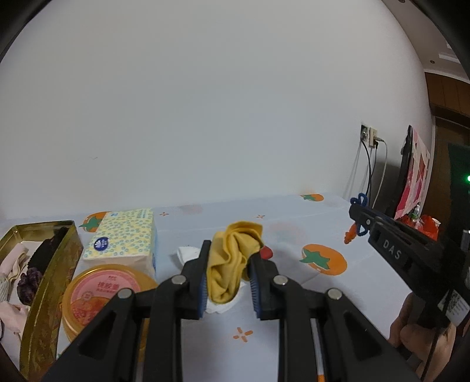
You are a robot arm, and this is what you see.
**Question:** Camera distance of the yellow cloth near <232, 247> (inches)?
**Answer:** 3.9in.

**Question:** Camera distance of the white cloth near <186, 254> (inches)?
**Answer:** 8.9in.

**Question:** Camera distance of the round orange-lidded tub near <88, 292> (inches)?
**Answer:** 4.4in.

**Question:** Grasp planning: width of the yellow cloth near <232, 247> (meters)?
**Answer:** 0.022m.

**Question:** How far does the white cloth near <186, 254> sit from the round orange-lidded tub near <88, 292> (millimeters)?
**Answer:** 137mm.

